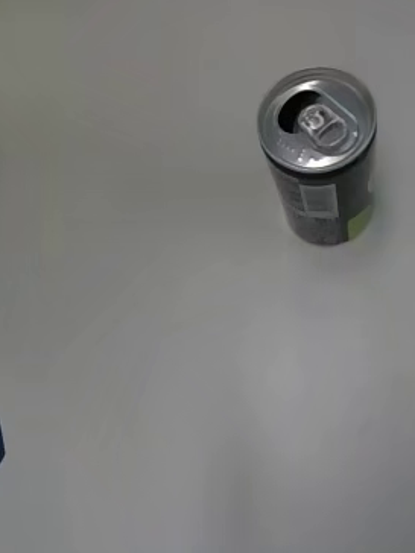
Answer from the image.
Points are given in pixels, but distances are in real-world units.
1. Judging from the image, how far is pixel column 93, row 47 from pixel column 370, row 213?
Approximately 9.3 in.
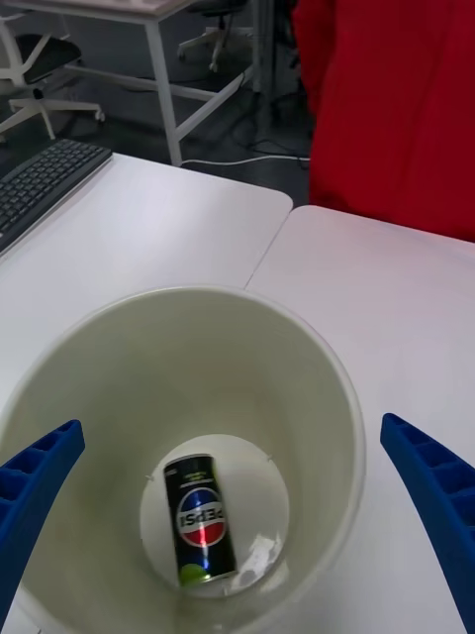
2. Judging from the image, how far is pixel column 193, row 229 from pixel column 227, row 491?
Approximately 16.7 in.
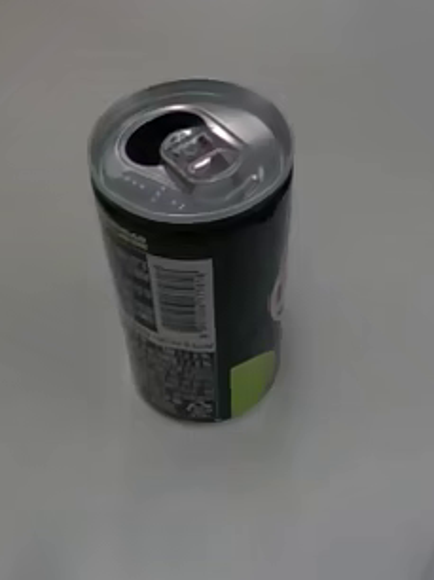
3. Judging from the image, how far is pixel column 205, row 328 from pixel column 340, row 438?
Approximately 2.7 in.
